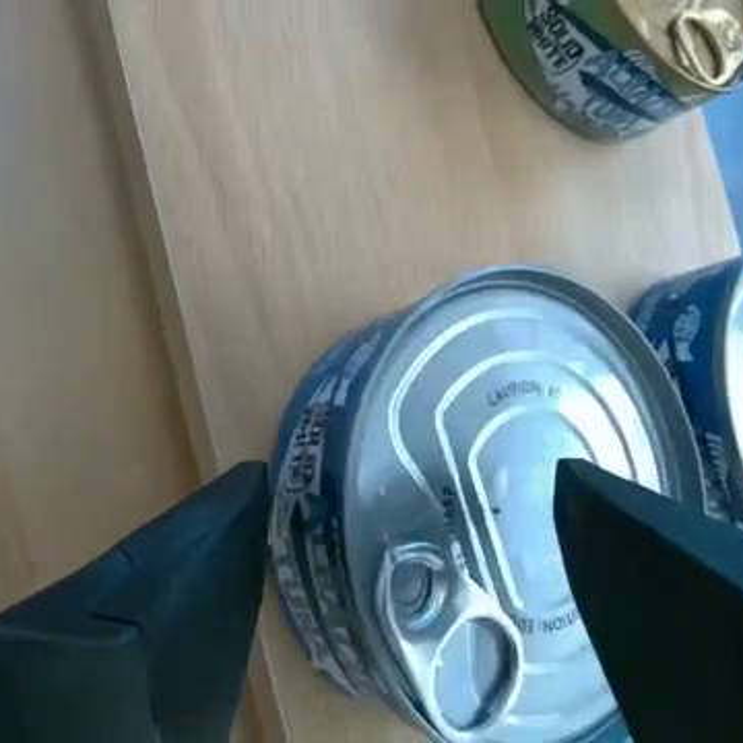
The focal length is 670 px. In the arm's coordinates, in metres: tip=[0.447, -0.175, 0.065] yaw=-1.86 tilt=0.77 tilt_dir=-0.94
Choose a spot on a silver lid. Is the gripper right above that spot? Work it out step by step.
Silver lid: at (488, 475)
Spot straight below the gripper: (423, 486)
Offset right in the picture ≈ 0.009 m
Offset up in the picture ≈ 0.002 m
Picture right, in the arm's axes = (cos(yaw), sin(yaw)) = (cos(-1.86), sin(-1.86)) = (-0.285, -0.958)
Picture up, in the arm's axes = (-sin(yaw), cos(yaw)) = (0.958, -0.285)
Move = offset right * picture right + offset up * picture up = 0.009 * (-0.285, -0.958) + 0.002 * (0.958, -0.285) = (-0.001, -0.009) m
Target = tip + move = (0.447, -0.175) + (-0.001, -0.009) = (0.446, -0.184) m
Length of the move = sqrt((-0.001)^2 + (-0.009)^2) = 0.009 m
Lined up (within 0.02 m)? 0.009 < 0.02, so yes
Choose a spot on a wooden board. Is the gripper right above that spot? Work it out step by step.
Wooden board: at (366, 186)
Spot straight below the gripper: (423, 486)
Offset right in the picture ≈ 0.004 m
Offset up in the picture ≈ 0.066 m
Picture right, in the arm's axes = (cos(yaw), sin(yaw)) = (cos(-1.86), sin(-1.86)) = (-0.285, -0.958)
Picture up, in the arm's axes = (-sin(yaw), cos(yaw)) = (0.958, -0.285)
Move = offset right * picture right + offset up * picture up = 0.004 * (-0.285, -0.958) + 0.066 * (0.958, -0.285) = (0.062, -0.023) m
Target = tip + move = (0.447, -0.175) + (0.062, -0.023) = (0.509, -0.198) m
Length of the move = sqrt(0.062^2 + (-0.023)^2) = 0.066 m
Lined up (within 0.02 m)? 0.066 >= 0.02, so no
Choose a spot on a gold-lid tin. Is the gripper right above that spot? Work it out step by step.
Gold-lid tin: at (624, 50)
Spot straight below the gripper: (423, 486)
Offset right in the picture ≈ 0.060 m
Offset up in the picture ≈ 0.104 m
Picture right, in the arm's axes = (cos(yaw), sin(yaw)) = (cos(-1.86), sin(-1.86)) = (-0.285, -0.958)
Picture up, in the arm's axes = (-sin(yaw), cos(yaw)) = (0.958, -0.285)
Move = offset right * picture right + offset up * picture up = 0.060 * (-0.285, -0.958) + 0.104 * (0.958, -0.285) = (0.083, -0.087) m
Target = tip + move = (0.447, -0.175) + (0.083, -0.087) = (0.530, -0.262) m
Length of the move = sqrt(0.083^2 + (-0.087)^2) = 0.120 m
Lined up (within 0.02 m)? 0.120 >= 0.02, so no
